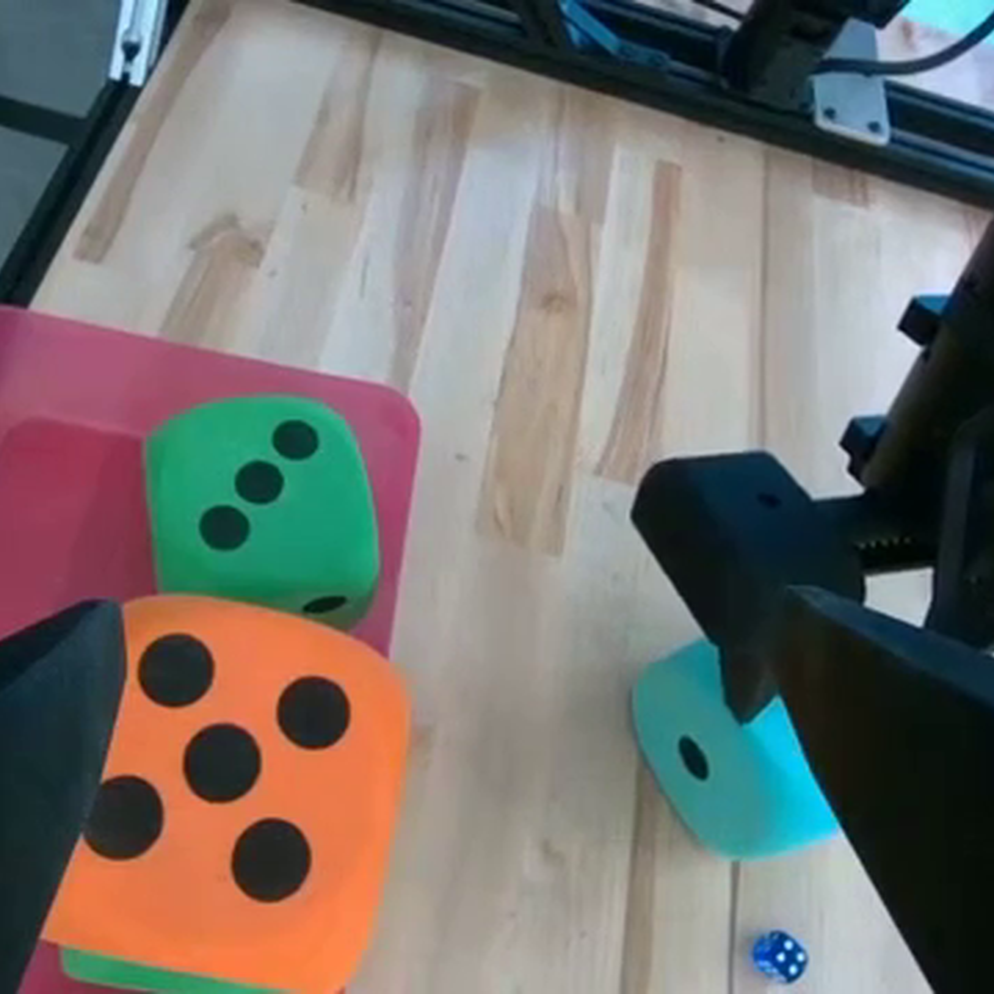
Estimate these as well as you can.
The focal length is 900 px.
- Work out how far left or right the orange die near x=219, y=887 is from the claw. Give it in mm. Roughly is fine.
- For the orange die near x=219, y=887: 45 millimeters to the left.
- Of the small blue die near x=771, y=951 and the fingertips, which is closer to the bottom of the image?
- The small blue die near x=771, y=951 is nearer the bottom of the image than the fingertips.
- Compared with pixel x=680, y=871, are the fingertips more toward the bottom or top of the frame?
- The fingertips are nearer the top of the frame than pixel x=680, y=871.
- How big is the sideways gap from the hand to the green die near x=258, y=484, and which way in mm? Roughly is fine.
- My estimate is 55 millimeters to the left.
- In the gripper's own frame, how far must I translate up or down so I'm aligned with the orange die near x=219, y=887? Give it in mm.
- For the arm to point straight at the orange die near x=219, y=887, its up/down shift in the end effector's frame is 86 millimeters down.
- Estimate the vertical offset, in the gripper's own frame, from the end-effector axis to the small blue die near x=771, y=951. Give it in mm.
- In the tool frame, the vertical correction needed to align with the small blue die near x=771, y=951 is 234 millimeters down.
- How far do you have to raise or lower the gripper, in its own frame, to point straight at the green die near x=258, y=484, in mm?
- In the gripper's own frame, the vertical correction needed to align with the green die near x=258, y=484 is 52 millimeters down.
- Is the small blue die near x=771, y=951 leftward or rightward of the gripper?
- Right, that's it.
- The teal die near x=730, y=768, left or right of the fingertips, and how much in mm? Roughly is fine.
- I'd say 113 millimeters to the right.
